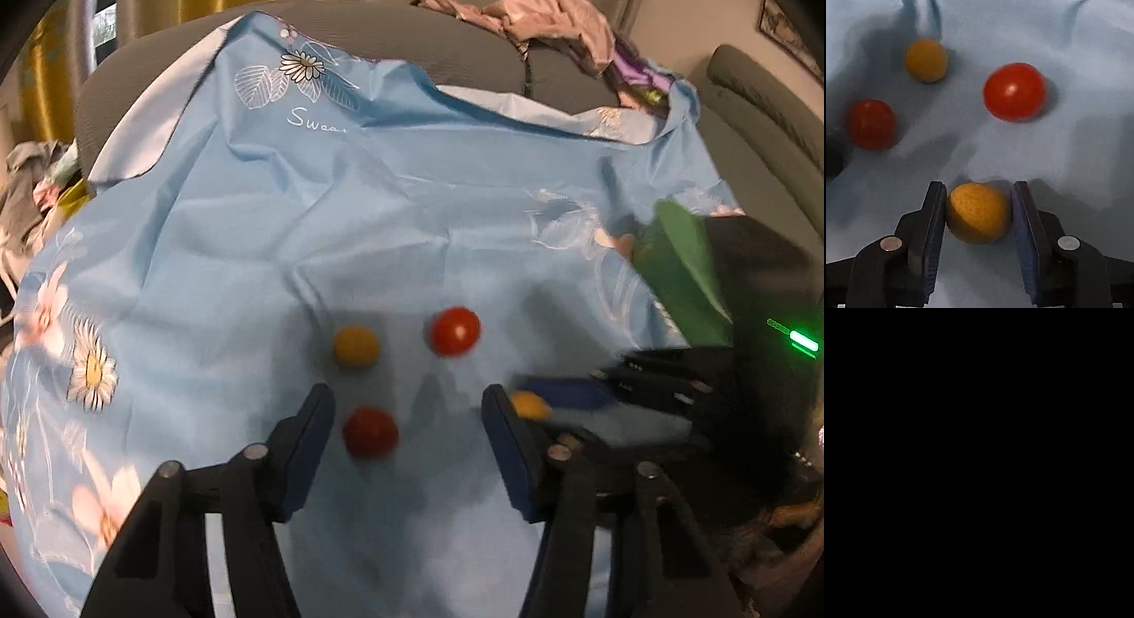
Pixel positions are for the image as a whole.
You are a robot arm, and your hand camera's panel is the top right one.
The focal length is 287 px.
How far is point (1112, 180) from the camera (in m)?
0.125
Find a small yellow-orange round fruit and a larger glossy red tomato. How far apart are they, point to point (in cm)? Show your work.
Small yellow-orange round fruit: at (978, 212), depth ~ 10.5 cm
Larger glossy red tomato: at (1013, 92), depth ~ 13.1 cm
Difference in the image plane ~ 5.0 cm
Depth difference = 13.1 - 10.5 = 2.6 cm
Distance = sqrt(difference in the image plane**2 + depth difference**2) = sqrt(5.0**2 + 2.6**2) = 5.6 cm
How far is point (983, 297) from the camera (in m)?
0.110
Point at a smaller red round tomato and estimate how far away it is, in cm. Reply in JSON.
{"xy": [871, 123], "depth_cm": 14.4}
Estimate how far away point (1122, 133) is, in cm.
13.4
